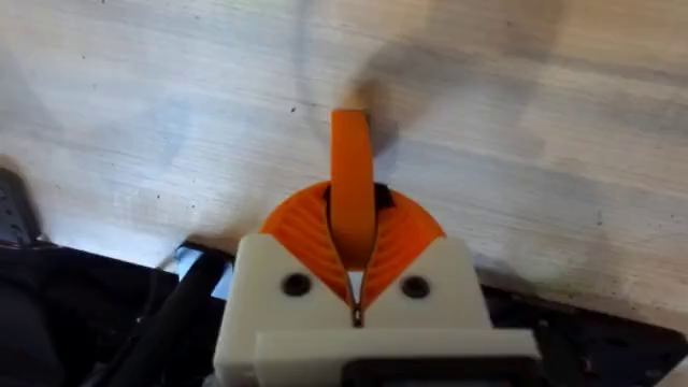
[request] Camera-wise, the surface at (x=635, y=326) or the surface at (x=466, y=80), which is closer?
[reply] the surface at (x=466, y=80)
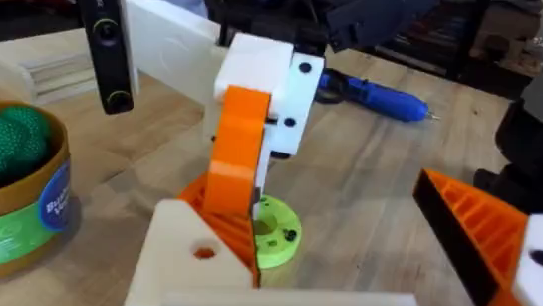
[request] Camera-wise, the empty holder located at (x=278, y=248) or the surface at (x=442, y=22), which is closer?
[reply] the empty holder located at (x=278, y=248)
